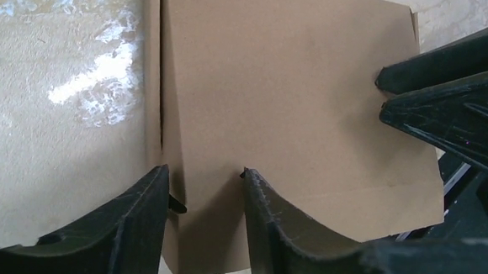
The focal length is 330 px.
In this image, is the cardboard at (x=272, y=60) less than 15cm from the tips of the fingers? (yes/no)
yes
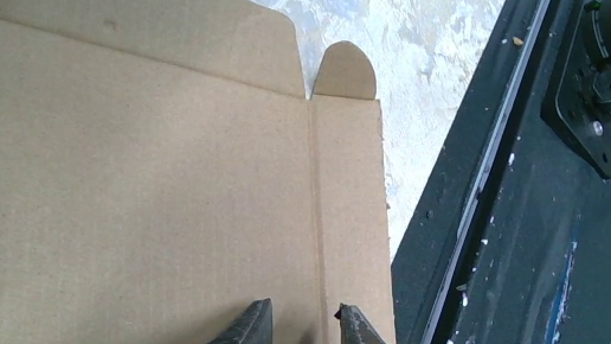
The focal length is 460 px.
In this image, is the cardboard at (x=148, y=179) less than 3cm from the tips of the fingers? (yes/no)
no
